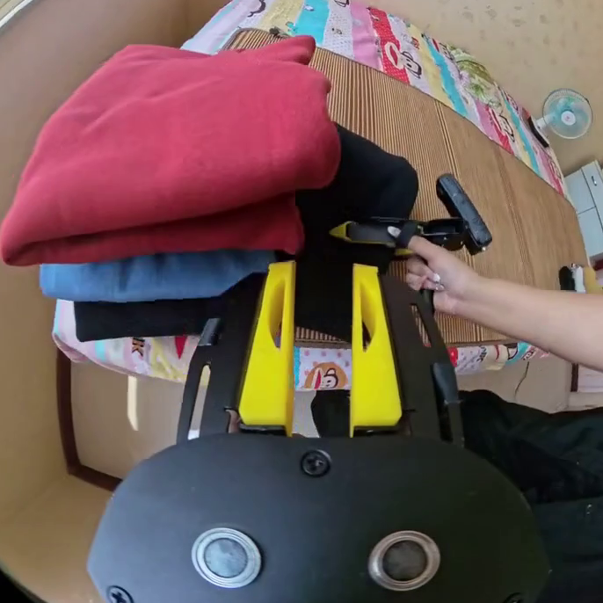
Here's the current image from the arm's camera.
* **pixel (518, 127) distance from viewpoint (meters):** 0.866
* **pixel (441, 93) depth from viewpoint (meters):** 0.659
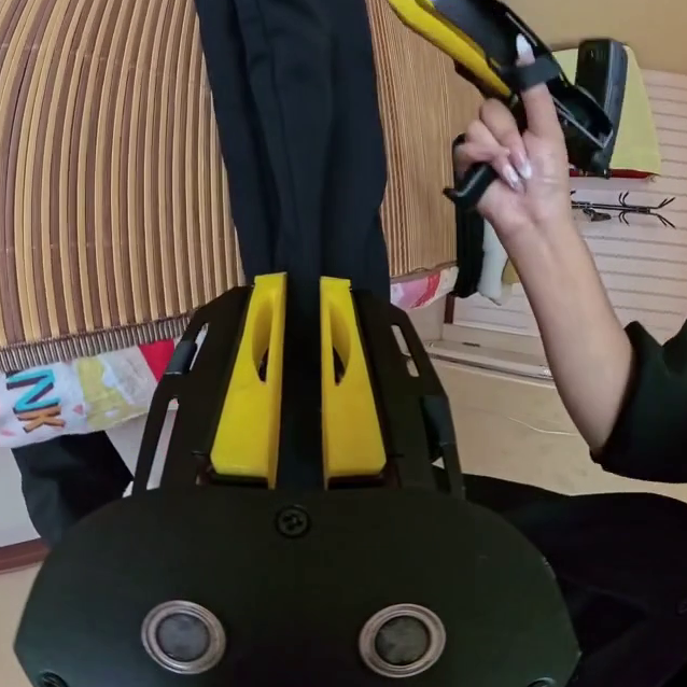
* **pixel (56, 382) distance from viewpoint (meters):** 0.132
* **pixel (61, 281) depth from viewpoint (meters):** 0.128
